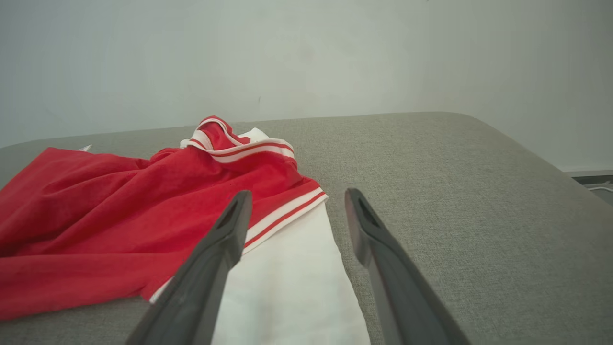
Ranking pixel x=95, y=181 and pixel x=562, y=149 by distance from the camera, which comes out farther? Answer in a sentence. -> Pixel x=562, y=149 is more distant.
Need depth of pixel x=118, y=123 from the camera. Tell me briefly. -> About 0.510 m.
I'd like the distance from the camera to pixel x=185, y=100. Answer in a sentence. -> It's about 0.496 m away.
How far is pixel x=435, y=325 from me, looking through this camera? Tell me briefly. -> Around 0.053 m.
